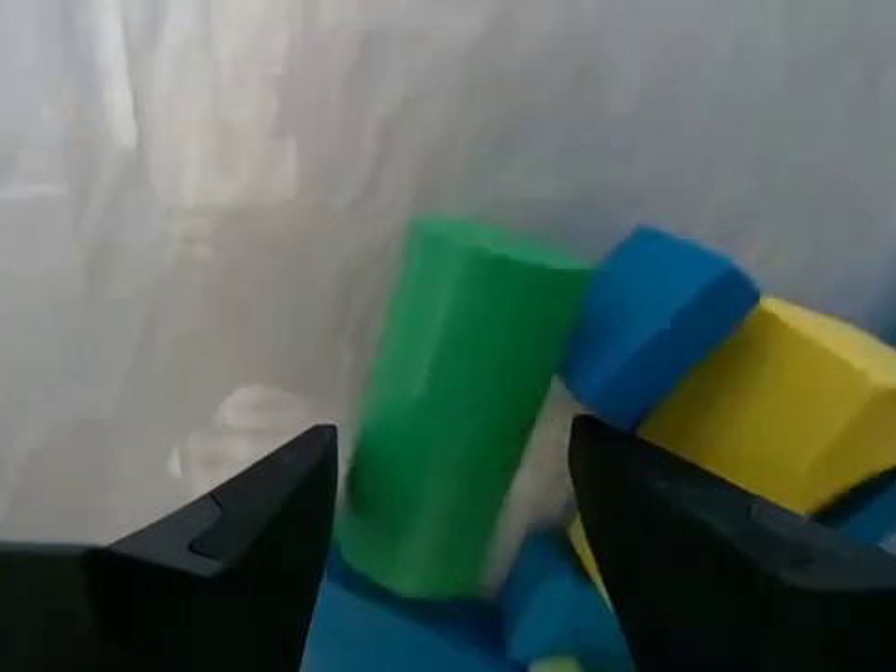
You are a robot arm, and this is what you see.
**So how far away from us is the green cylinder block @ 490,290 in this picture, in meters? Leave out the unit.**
0.085

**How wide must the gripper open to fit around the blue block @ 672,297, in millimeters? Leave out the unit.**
29

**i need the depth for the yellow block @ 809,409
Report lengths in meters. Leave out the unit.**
0.087

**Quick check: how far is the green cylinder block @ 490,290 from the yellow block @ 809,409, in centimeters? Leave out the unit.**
5.0

